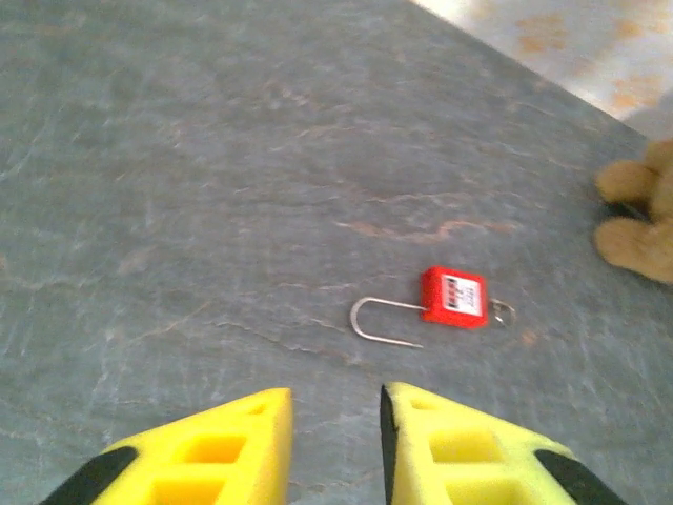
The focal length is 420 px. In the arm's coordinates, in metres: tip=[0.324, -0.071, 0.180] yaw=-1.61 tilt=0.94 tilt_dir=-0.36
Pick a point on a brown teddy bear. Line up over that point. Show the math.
Brown teddy bear: pixel (634, 244)
Where the gripper would land: (222, 426)
Offset right in the image ≈ 0.352 m
Offset up in the image ≈ 0.157 m
Image right, in the arm's axes = (cos(yaw), sin(yaw)) = (cos(-1.61), sin(-1.61)) = (-0.039, -0.999)
Image up, in the arm's axes = (-sin(yaw), cos(yaw)) = (0.999, -0.039)
Move = offset right × image right + offset up × image up = 0.352 × (-0.039, -0.999) + 0.157 × (0.999, -0.039) = (0.143, -0.358) m
Goal = tip + move = (0.324, -0.071) + (0.143, -0.358) = (0.467, -0.429) m
Length of the move = √(0.143² + (-0.358)²) = 0.386 m
Lined up to begin with (within 0.02 m)? 0.386 ≥ 0.02, so no
